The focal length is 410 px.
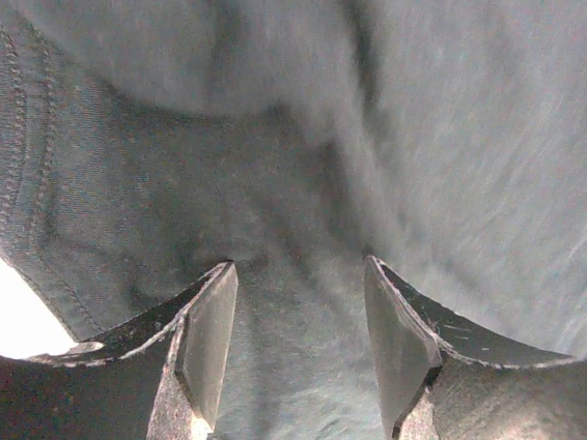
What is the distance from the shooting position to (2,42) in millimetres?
108

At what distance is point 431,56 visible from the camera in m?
0.143

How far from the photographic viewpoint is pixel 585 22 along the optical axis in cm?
15.6

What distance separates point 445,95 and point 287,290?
0.316 ft

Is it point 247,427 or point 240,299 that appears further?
point 247,427

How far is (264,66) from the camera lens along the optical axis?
12.7cm

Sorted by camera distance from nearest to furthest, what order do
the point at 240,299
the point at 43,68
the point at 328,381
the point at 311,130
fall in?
the point at 43,68 < the point at 311,130 < the point at 240,299 < the point at 328,381

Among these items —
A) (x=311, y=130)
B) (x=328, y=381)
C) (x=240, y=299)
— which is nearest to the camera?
(x=311, y=130)

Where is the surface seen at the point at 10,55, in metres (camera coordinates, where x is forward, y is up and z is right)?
(0.109, 0.044, -0.076)

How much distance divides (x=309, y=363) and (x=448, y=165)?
0.106 meters

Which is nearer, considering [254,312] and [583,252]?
[254,312]

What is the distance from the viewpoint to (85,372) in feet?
0.161

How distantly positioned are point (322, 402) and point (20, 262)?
0.146 m

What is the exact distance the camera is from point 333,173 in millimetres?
146

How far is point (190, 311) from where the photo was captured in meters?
0.098

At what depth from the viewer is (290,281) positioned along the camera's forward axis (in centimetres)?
16.2

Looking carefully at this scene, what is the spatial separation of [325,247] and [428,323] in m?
0.073

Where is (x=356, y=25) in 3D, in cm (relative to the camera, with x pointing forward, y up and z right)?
(13.2, 6.4, 2.1)

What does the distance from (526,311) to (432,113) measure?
13.2 cm

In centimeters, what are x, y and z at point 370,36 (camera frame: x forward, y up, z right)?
(13.4, 6.1, 2.6)

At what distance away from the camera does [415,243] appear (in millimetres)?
175

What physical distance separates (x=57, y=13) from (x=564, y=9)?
0.173 metres

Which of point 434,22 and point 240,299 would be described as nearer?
point 434,22
